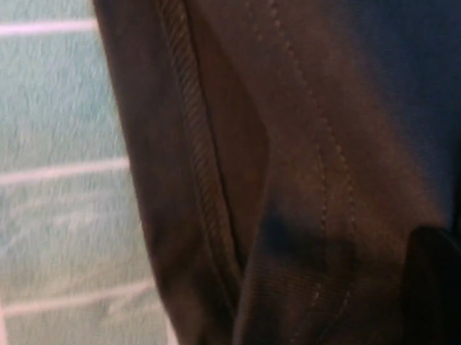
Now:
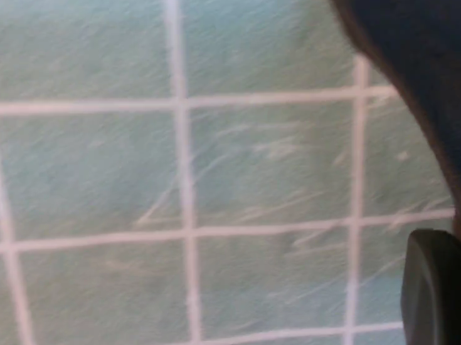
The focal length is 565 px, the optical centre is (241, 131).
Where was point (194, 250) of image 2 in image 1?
[4, 328]
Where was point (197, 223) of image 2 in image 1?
[4, 301]
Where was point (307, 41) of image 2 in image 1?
[93, 116]
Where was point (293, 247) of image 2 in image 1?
[108, 314]
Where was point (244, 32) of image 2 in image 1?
[31, 112]
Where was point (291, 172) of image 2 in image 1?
[96, 240]
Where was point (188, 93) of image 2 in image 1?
out of view
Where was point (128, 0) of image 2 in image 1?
out of view
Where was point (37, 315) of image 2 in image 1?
out of view
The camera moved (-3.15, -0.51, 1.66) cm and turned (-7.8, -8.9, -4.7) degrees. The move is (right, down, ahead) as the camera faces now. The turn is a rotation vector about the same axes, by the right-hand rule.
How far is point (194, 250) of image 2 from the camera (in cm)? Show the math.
Same point in image 1: (4, 328)
Lens distortion: small
Without the rotation = (4, 328) rotated by (7.8, 8.9, 4.7) degrees = (97, 223)
Disparity in x = 97 - 194 = -97 px
Pixels from centre = 97 - 241 = -144 px
Depth = (focal length * move right - pixels from centre * move ahead) / disparity = (565 * (-3.15) - (-144) * 1.66) / (-97) = (-1779.75 - (-239.04)) / (-97) = -1540.71 / (-97) = 15.9 cm
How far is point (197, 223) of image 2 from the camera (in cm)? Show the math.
Same point in image 1: (4, 301)
Lens distortion: small
Without the rotation = (4, 301) rotated by (7.8, 8.9, 4.7) degrees = (98, 199)
Disparity in x = 98 - 197 = -99 px
Pixels from centre = 98 - 241 = -143 px
Depth = (focal length * move right - pixels from centre * move ahead) / disparity = (565 * (-3.15) - (-143) * 1.66) / (-99) = (-1779.75 - (-237.38)) / (-99) = -1542.37 / (-99) = 15.6 cm
